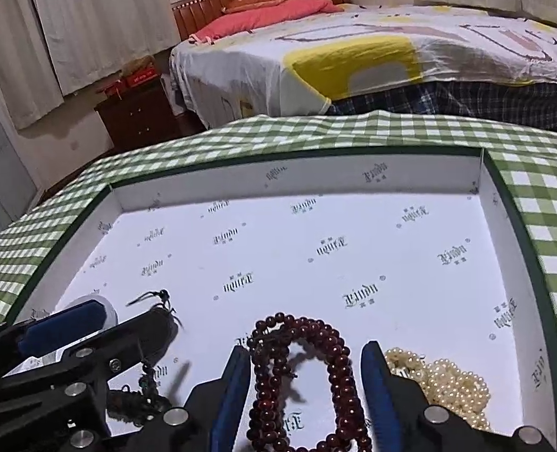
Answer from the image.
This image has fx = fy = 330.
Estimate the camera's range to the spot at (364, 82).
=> The depth is 440 mm.
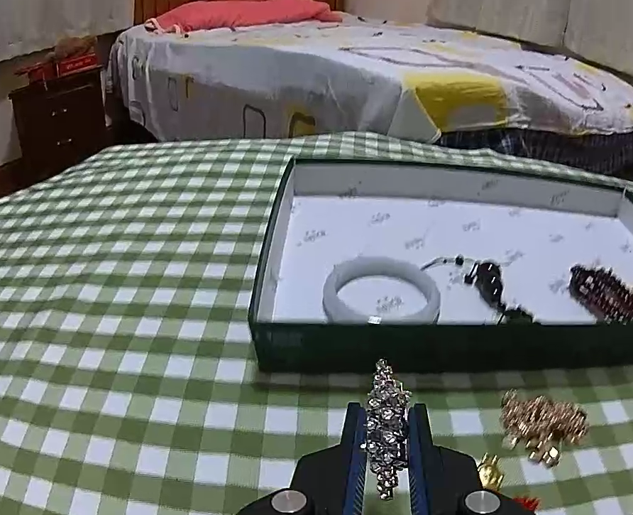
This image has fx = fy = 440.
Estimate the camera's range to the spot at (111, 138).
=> The depth is 2135 mm.
